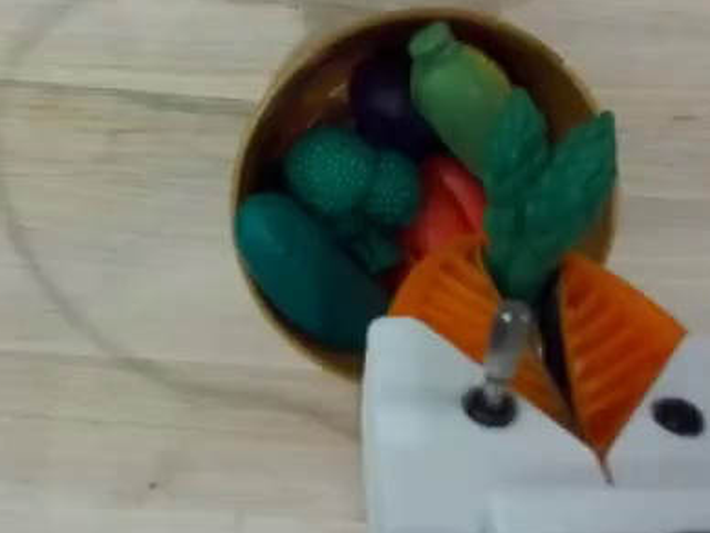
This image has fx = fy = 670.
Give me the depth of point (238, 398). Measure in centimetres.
about 35.9 centimetres

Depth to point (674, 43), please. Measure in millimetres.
about 335 millimetres

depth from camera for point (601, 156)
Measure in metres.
about 0.169 metres

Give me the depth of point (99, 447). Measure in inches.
about 14.2 inches

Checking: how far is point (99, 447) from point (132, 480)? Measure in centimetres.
about 2.6 centimetres

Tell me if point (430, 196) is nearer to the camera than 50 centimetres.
yes

